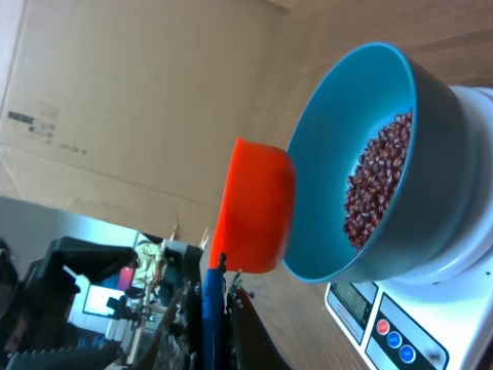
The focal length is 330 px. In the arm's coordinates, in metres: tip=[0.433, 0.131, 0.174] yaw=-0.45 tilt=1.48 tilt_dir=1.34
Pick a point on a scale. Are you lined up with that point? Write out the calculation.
Scale: pixel (420, 319)
Where the gripper would land if lowered vertically: right of the picture
Error right in the picture ~ -0.061 m
Error up in the picture ~ 0.067 m
Picture right, in the arm's axes = (cos(yaw), sin(yaw)) = (cos(-0.45), sin(-0.45)) = (0.900, -0.435)
Picture up, in the arm's axes = (-sin(yaw), cos(yaw)) = (0.435, 0.900)
Move = error right * picture right + error up * picture up = -0.061 * (0.900, -0.435) + 0.067 * (0.435, 0.900) = (-0.026, 0.087) m
New position = tip + move = (0.433, 0.131) + (-0.026, 0.087) = (0.407, 0.218) m
Distance to move = sqrt((-0.026)**2 + 0.087**2) = 0.091 m
Lined up (within 0.02 m)? 0.091 >= 0.02, so no
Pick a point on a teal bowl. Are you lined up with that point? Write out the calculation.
Teal bowl: pixel (376, 85)
Where the gripper would land if lowered vertically: right of the picture
Error right in the picture ~ 0.034 m, after correcting for the viewing angle (in raw pixels, the point is left of the landing spot)
Error up in the picture ~ 0.195 m
Picture right, in the arm's axes = (cos(yaw), sin(yaw)) = (cos(-0.45), sin(-0.45)) = (0.900, -0.435)
Picture up, in the arm's axes = (-sin(yaw), cos(yaw)) = (0.435, 0.900)
Move = error right * picture right + error up * picture up = 0.034 * (0.900, -0.435) + 0.195 * (0.435, 0.900) = (0.115, 0.161) m
New position = tip + move = (0.433, 0.131) + (0.115, 0.161) = (0.548, 0.292) m
Distance to move = sqrt(0.115**2 + 0.161**2) = 0.198 m
Lined up (within 0.02 m)? 0.198 >= 0.02, so no
